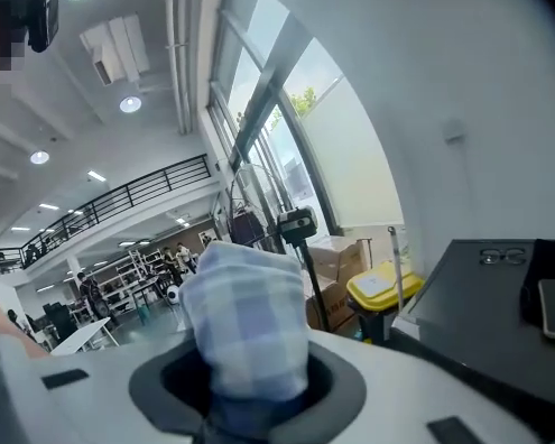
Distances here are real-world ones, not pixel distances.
Straight-line distance, pixel x=127, y=113 to pixel x=316, y=95: 500 cm.
Measured from the camera, pixel x=316, y=95 is 140 cm away.
A straight line from pixel x=222, y=139 to pixel x=287, y=202 would be 268 cm long.
The distance between the lens and pixel x=131, y=313 is 307 cm.
